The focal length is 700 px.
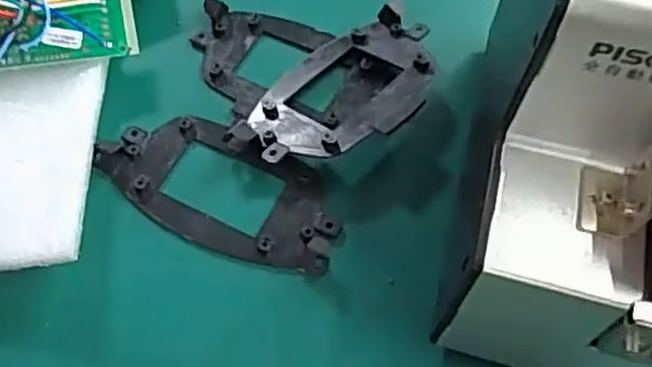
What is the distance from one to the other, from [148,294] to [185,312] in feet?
0.062

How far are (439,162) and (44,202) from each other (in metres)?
0.185

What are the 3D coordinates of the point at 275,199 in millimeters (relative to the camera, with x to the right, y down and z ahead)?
(-25, 8, 335)

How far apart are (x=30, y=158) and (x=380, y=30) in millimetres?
195

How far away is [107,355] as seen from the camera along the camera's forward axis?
289 millimetres

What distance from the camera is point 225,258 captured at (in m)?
0.316

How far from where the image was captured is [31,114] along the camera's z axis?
0.331 m

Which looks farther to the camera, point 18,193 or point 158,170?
point 158,170

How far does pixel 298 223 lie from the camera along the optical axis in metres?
0.326

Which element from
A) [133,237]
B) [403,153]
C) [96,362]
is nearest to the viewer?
[96,362]

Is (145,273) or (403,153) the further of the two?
(403,153)

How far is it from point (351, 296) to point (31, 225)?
14.4cm

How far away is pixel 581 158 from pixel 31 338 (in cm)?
23.1

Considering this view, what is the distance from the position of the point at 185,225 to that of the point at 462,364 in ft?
0.442

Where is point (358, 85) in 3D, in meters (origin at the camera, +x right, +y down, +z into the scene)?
(0.015, -0.050, 0.369)

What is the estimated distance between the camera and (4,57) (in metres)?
0.337

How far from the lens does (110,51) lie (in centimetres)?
35.5

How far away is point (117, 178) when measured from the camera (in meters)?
0.330

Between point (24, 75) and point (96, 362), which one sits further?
point (24, 75)

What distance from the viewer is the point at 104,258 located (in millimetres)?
312

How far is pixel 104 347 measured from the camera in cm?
29.1

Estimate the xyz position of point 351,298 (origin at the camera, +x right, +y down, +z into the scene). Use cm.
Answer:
(1.0, 5.0, 31.2)

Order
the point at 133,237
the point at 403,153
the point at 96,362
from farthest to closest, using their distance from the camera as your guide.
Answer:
the point at 403,153
the point at 133,237
the point at 96,362
